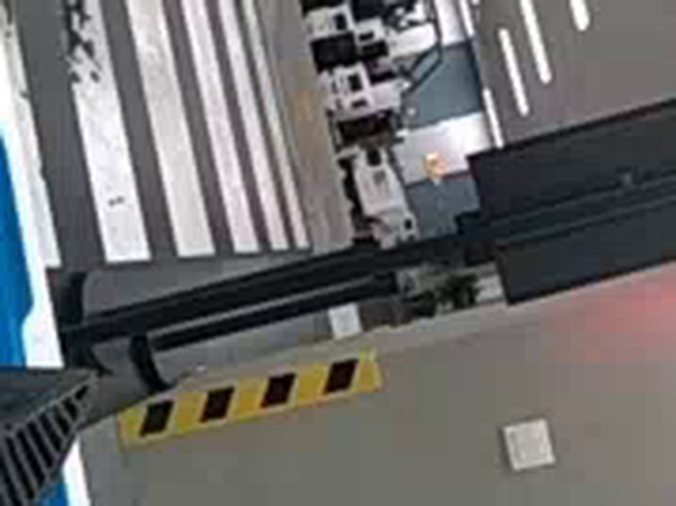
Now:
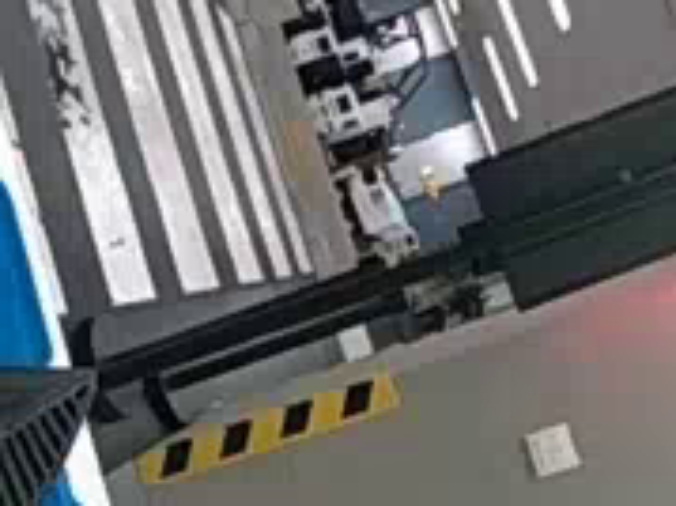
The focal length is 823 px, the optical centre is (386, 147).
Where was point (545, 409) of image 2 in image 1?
[527, 403]
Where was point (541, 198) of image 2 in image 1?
[540, 194]
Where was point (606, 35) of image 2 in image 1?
[622, 38]
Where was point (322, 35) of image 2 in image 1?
[339, 13]
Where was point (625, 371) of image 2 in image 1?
[608, 374]
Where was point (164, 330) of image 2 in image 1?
[155, 291]
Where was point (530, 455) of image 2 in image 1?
[506, 447]
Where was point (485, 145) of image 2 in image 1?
[492, 136]
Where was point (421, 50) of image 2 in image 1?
[436, 37]
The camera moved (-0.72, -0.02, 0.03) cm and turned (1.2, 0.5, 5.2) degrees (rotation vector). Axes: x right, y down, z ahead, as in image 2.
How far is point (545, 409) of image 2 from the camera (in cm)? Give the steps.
Match in image 1: (527, 403)
Lens distortion: small
With the camera's turn undone = (527, 403) rotated by (-1.2, -0.5, -5.2) degrees = (544, 408)
Disparity in x = 544 - 545 = -1 px, too small to triangulate
Depth by eye ≈ 236.0 cm
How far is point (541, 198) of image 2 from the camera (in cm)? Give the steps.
Match in image 1: (540, 194)
Lens distortion: small
With the camera's turn undone = (540, 194) rotated by (-1.2, -0.5, -5.2) degrees = (537, 197)
Disparity in x = 537 - 541 = -4 px, too small to triangulate
Depth by eye ≈ 172.9 cm
